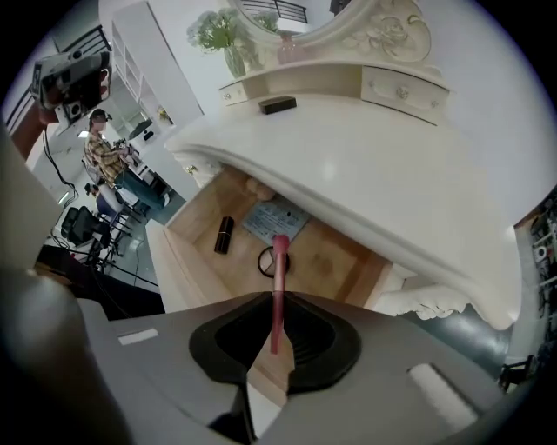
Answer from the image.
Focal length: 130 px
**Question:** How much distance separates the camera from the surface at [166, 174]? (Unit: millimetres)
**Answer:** 905 mm

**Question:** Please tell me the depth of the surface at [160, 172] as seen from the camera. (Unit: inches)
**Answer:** 33.8 in

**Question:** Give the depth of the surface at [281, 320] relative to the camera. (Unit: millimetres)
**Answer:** 95 mm

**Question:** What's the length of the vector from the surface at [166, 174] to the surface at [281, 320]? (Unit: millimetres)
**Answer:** 1379 mm

